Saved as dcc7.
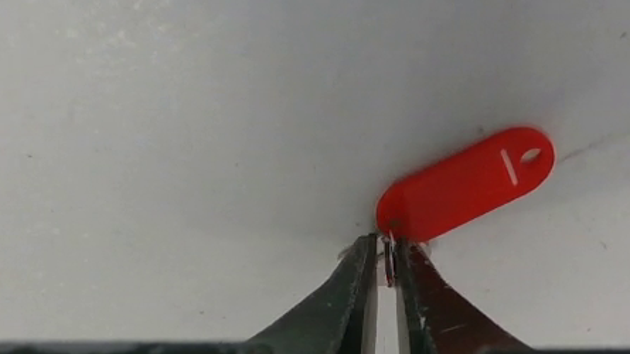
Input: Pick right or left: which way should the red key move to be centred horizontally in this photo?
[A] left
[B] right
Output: A
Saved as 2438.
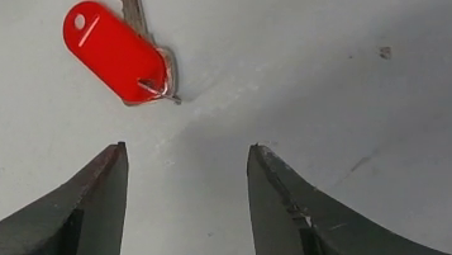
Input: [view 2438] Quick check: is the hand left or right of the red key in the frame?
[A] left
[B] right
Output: B
